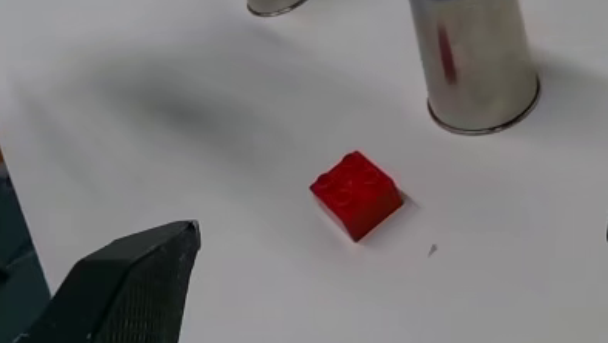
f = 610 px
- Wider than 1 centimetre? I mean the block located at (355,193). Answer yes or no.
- yes
